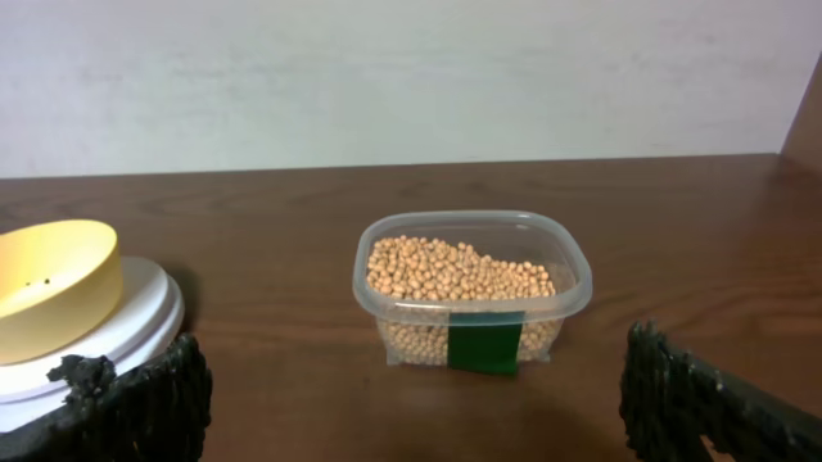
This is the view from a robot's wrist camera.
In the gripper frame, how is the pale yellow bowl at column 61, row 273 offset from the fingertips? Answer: left 272 millimetres, down 95 millimetres, forward 205 millimetres
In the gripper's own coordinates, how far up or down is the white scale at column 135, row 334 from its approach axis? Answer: down 114 millimetres
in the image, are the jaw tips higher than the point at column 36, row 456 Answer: yes
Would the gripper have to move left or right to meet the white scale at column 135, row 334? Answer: left
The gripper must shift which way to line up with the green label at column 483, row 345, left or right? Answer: right
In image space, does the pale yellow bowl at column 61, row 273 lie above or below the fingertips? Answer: above
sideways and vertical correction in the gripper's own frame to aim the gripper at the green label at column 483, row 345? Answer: right 48 millimetres, down 109 millimetres
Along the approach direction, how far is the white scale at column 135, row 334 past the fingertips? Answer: 156 millimetres
